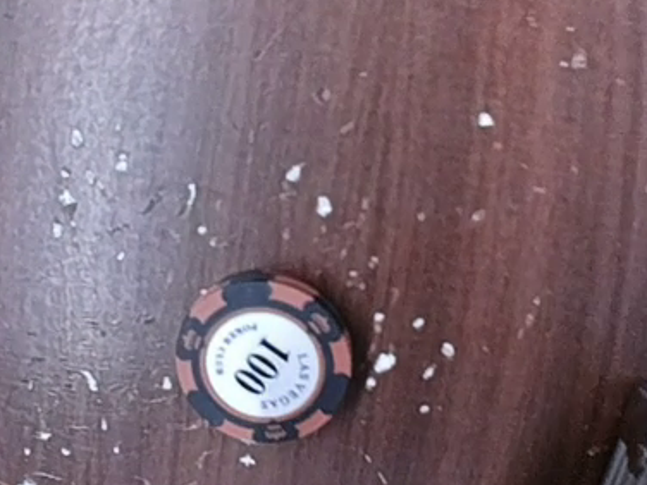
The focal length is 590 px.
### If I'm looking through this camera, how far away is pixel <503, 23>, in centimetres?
Approximately 12.4 cm.

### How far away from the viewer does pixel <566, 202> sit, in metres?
Approximately 0.130 m.

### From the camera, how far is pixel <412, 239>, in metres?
Approximately 0.133 m.

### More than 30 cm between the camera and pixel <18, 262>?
No.

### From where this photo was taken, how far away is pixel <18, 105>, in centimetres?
Approximately 12.9 cm.

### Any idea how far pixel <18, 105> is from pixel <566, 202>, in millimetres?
Approximately 136 mm.

